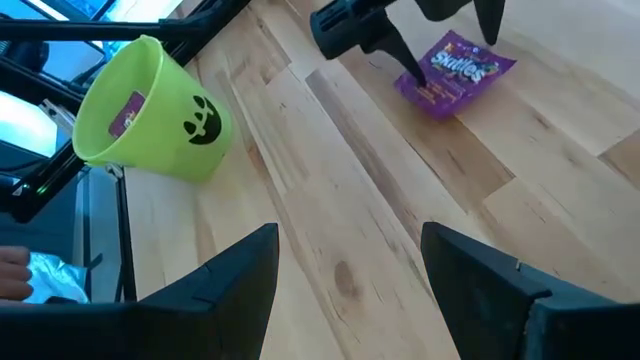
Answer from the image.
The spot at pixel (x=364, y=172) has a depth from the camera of 29.5 centimetres.
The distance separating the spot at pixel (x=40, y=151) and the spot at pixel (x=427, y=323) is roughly 322.7 centimetres.
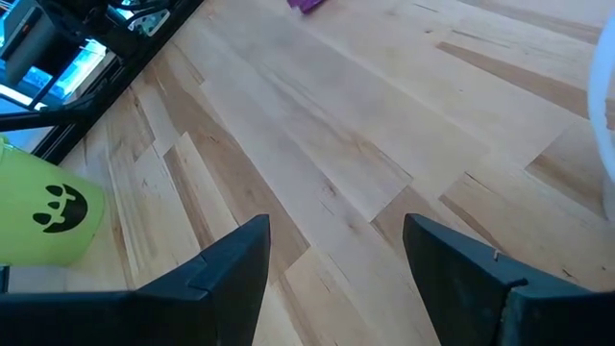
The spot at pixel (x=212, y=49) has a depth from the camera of 42.3 centimetres.
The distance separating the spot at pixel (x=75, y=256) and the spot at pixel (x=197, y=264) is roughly 41.4 centimetres.
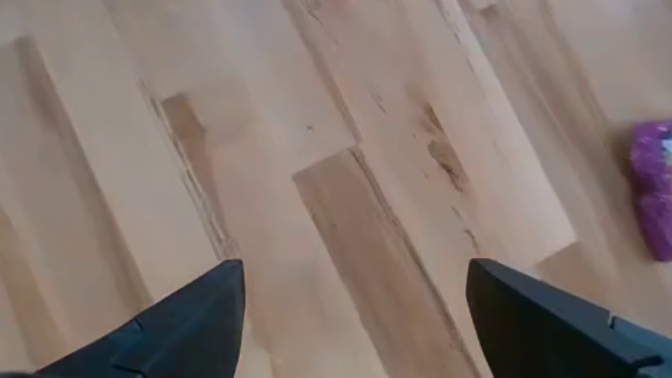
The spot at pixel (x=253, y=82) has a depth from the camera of 24.4 centimetres.
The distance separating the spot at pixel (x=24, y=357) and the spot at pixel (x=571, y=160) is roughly 30.2 centimetres.
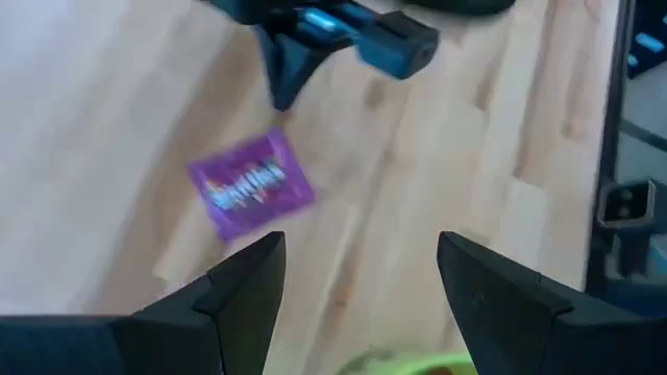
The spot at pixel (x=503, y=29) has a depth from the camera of 37.5 centimetres.
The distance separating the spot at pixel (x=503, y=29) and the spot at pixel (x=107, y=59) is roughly 39.8 centimetres.
